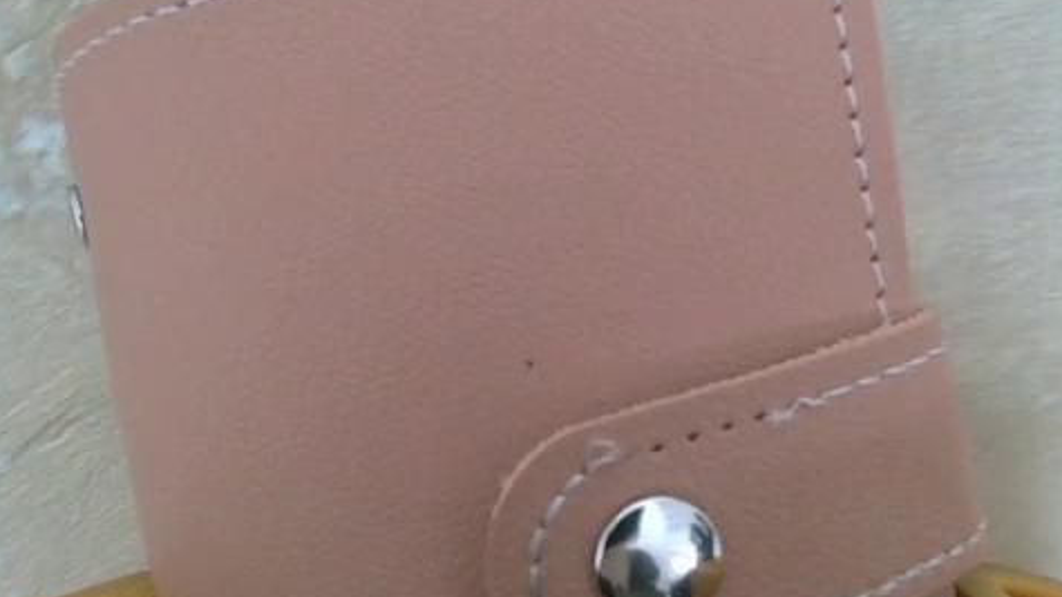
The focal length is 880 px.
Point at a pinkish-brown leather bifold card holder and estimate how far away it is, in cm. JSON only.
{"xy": [481, 314], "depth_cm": 6.6}
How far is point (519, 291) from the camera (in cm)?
6.6
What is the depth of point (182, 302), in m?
0.069
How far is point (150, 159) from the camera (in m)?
0.069
